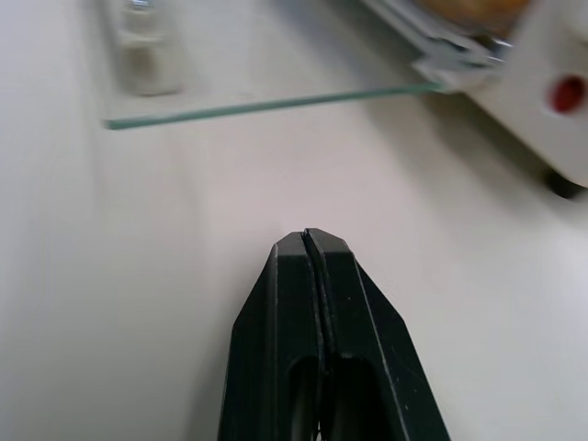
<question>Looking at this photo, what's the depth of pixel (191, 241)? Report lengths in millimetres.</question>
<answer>The z-distance from the camera to pixel (191, 241) is 118 millimetres.</answer>
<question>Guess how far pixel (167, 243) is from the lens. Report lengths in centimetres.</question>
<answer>The distance from the camera to pixel (167, 243) is 11.7 centimetres.</answer>
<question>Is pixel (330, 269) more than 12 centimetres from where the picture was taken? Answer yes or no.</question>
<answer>No</answer>
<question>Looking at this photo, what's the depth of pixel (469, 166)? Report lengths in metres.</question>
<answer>Looking through the camera, pixel (469, 166) is about 0.158 metres away.</answer>
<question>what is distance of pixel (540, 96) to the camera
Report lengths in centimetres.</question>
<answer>The camera is separated from pixel (540, 96) by 12.4 centimetres.</answer>
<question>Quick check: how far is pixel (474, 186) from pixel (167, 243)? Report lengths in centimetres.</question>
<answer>The vector from pixel (474, 186) to pixel (167, 243) has a length of 12.4 centimetres.</answer>
